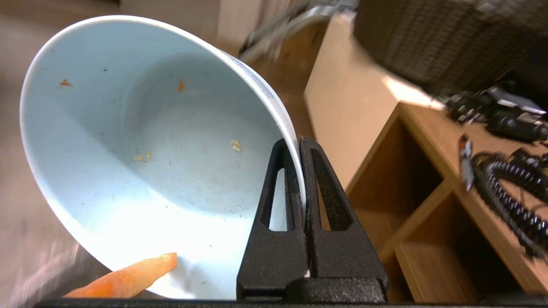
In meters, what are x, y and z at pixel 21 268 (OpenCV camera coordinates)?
(-0.472, 0.208, 0.509)

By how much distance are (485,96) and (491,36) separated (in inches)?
4.00

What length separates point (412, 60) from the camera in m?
0.53

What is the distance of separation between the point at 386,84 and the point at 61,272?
0.73m

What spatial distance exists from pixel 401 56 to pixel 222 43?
1359 millimetres

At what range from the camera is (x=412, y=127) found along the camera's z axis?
45.4cm

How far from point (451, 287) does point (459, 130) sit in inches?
9.68

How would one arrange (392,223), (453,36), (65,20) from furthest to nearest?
(65,20)
(392,223)
(453,36)

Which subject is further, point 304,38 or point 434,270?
point 304,38

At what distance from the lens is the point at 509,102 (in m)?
0.47

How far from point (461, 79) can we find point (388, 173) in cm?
22.5

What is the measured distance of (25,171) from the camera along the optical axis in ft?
2.16

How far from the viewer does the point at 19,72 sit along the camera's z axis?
3.049ft

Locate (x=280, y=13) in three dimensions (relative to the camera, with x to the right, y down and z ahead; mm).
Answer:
(25, -796, 1531)

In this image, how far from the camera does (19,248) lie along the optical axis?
1.747ft

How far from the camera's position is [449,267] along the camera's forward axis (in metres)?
0.43

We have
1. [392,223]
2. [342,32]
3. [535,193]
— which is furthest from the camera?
[342,32]

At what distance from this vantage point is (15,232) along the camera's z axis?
55.3cm

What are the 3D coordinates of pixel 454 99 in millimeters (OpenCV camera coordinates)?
(329, -104, 504)

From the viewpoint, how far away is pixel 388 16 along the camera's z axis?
1.691 ft

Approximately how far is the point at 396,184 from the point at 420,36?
0.31 metres

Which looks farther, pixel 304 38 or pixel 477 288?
pixel 304 38

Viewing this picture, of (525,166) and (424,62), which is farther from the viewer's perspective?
(424,62)
